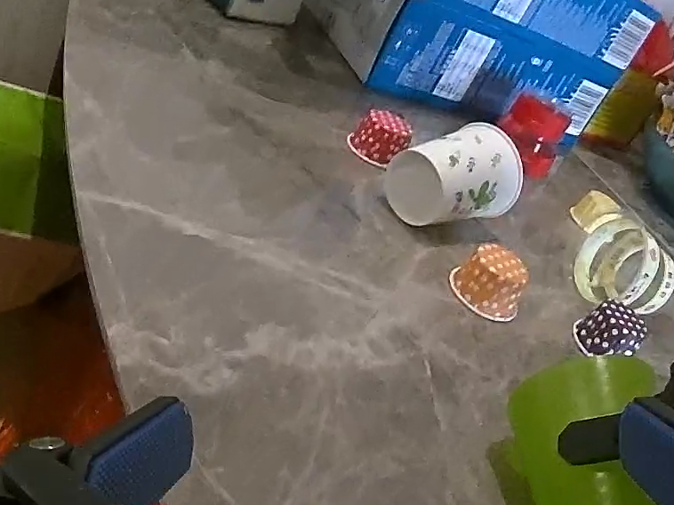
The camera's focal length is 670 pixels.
**Quick one: tapping the small orange polka-dot paper cup at (491,284) to move it farther from the small purple polka-dot paper cup at (614,328). right or left side, as seen in the image?**
right

**Is the small orange polka-dot paper cup at (491,284) less or more of a hazard to an arm working on the right side of the view than to one on the left?**
more

**If a scanner bar swept this photo starting at its right side, which would it pass over later, the small purple polka-dot paper cup at (614,328) or the small red polka-dot paper cup at (382,132)?**
the small red polka-dot paper cup

